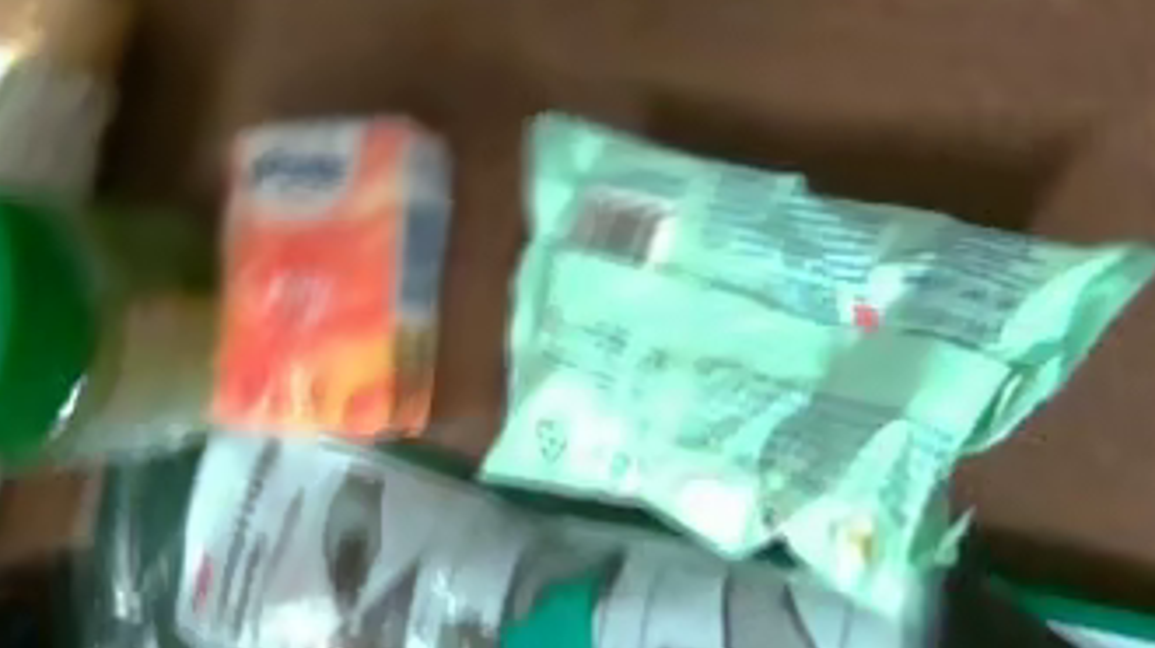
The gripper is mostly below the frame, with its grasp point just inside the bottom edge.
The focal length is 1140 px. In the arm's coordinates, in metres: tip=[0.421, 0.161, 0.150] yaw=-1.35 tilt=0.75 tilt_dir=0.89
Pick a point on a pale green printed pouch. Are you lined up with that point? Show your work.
Pale green printed pouch: pixel (785, 341)
Going straight down, the gripper lands at: (823, 493)
Error right in the image ≈ -0.008 m
Error up in the image ≈ 0.026 m
Image right, in the arm's axes = (cos(yaw), sin(yaw)) = (cos(-1.35), sin(-1.35)) = (0.219, -0.976)
Image up, in the arm's axes = (-sin(yaw), cos(yaw)) = (0.976, 0.219)
Move = error right × image right + error up × image up = -0.008 × (0.219, -0.976) + 0.026 × (0.976, 0.219) = (0.024, 0.014) m
New position = tip + move = (0.421, 0.161) + (0.024, 0.014) = (0.445, 0.175) m
Distance to move = √(0.024² + 0.014²) = 0.028 m
Lined up (within 0.02 m)? 0.028 ≥ 0.02, so no
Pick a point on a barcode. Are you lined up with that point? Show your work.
Barcode: pixel (621, 225)
Going straight down, the gripper lands at: (823, 493)
Error right in the image ≈ -0.043 m
Error up in the image ≈ 0.051 m
Image right, in the arm's axes = (cos(yaw), sin(yaw)) = (cos(-1.35), sin(-1.35)) = (0.219, -0.976)
Image up, in the arm's axes = (-sin(yaw), cos(yaw)) = (0.976, 0.219)
Move = error right × image right + error up × image up = -0.043 × (0.219, -0.976) + 0.051 × (0.976, 0.219) = (0.040, 0.053) m
New position = tip + move = (0.421, 0.161) + (0.040, 0.053) = (0.461, 0.214) m
Distance to move = √(0.040² + 0.053²) = 0.066 m
Lined up (within 0.02 m)? 0.066 ≥ 0.02, so no
